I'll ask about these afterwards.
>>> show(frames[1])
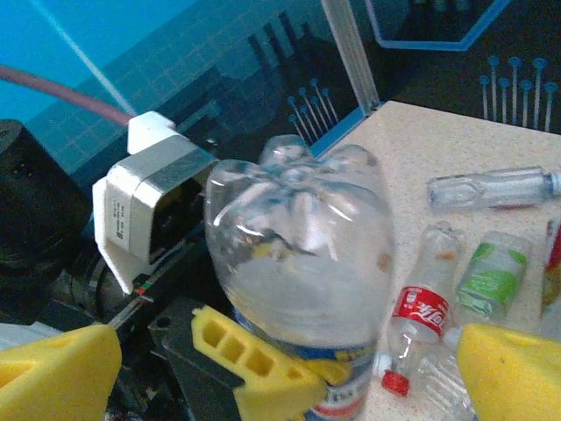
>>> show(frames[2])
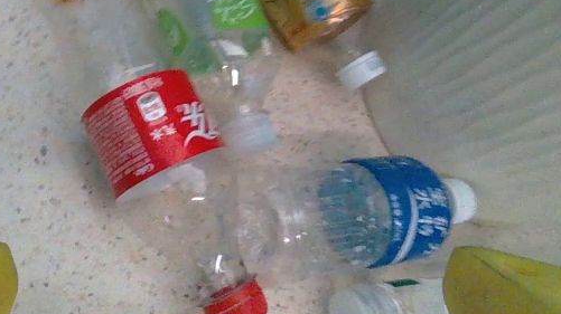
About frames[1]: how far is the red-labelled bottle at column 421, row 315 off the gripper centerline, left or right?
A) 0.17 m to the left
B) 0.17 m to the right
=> B
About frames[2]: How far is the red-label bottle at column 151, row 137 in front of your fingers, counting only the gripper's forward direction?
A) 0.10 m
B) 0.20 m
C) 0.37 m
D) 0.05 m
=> A
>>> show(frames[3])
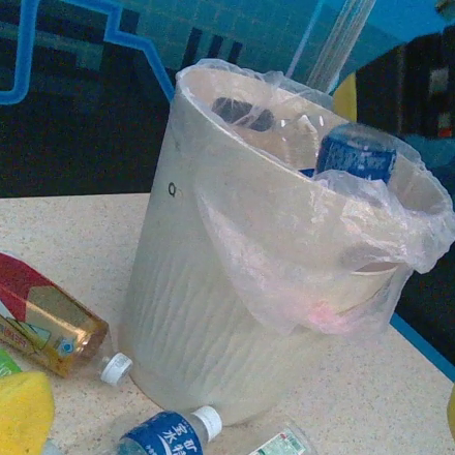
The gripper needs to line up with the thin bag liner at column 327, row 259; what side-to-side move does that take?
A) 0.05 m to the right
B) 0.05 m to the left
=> A
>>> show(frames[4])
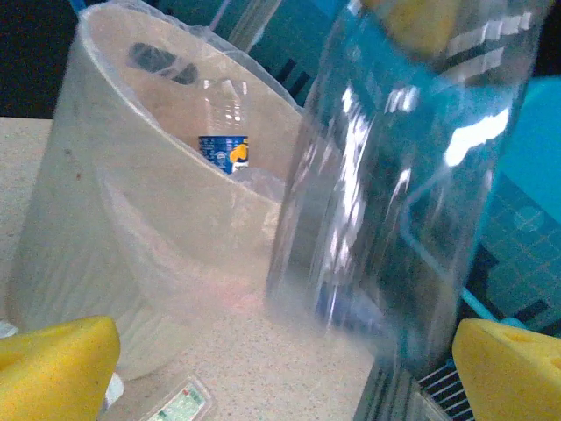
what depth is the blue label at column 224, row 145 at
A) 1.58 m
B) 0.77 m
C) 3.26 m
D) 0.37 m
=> D
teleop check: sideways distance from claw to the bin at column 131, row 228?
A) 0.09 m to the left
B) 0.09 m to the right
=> A
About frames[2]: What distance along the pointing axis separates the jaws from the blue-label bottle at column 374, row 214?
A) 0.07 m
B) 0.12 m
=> B
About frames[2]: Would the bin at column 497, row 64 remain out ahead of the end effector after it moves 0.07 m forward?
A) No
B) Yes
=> B
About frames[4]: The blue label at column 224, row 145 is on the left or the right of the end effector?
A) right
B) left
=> B
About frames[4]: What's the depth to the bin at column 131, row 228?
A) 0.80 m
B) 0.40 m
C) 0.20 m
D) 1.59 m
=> C
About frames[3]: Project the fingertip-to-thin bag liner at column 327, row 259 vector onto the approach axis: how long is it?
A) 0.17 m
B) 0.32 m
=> A
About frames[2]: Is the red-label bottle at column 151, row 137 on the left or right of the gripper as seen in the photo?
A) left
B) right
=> A
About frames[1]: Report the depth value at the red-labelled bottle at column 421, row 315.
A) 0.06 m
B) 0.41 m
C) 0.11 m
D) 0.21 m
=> B
